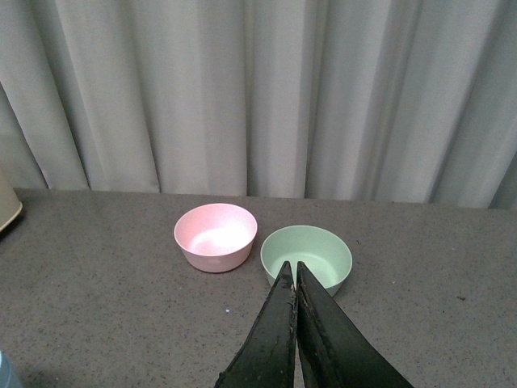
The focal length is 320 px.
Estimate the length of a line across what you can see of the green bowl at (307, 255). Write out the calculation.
Real size ≈ 12.1 cm
Opposite edges: (260, 249), (351, 266)
Apparent size = sqrt((351 - 260)^2 + (266 - 249)^2) = 93 px
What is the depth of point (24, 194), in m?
0.627
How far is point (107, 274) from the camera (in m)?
0.453
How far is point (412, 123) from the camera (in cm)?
57.8
